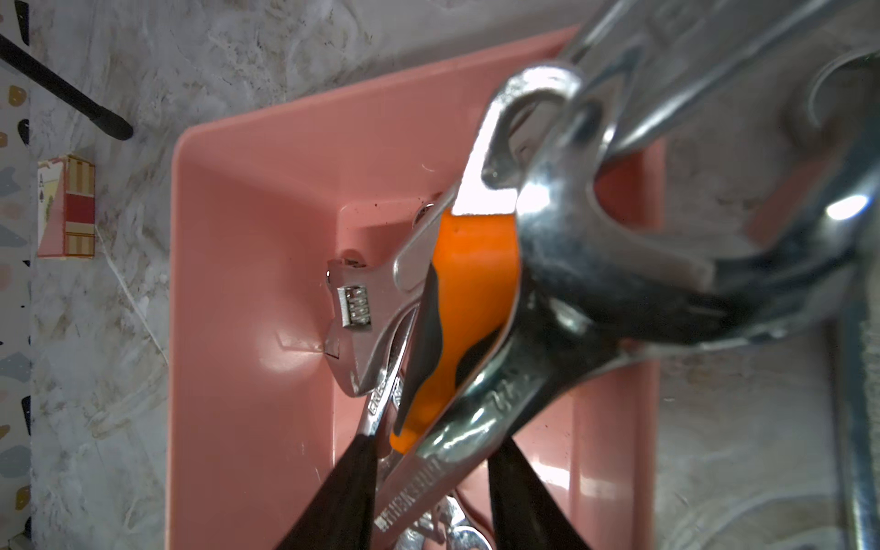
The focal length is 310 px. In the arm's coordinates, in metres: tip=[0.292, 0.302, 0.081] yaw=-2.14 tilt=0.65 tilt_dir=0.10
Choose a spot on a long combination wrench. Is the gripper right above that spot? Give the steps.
Long combination wrench: pixel (429, 470)
Where the gripper would land: (435, 449)
Gap right in the picture ≈ 0.002 m
Gap up in the picture ≈ -0.003 m
Picture right, in the arm's axes = (cos(yaw), sin(yaw)) = (cos(-2.14), sin(-2.14)) = (-0.539, -0.842)
Picture up, in the arm's axes = (-sin(yaw), cos(yaw)) = (0.842, -0.539)
Move = gap right × picture right + gap up × picture up = 0.002 × (-0.539, -0.842) + (-0.003) × (0.842, -0.539) = (-0.004, 0.000) m
New position = tip + move = (0.292, 0.302) + (-0.004, 0.000) = (0.288, 0.302) m
Length of the move = √((-0.004)² + 0.000²) = 0.004 m
Lined up (within 0.02 m)? 0.004 < 0.02, so yes
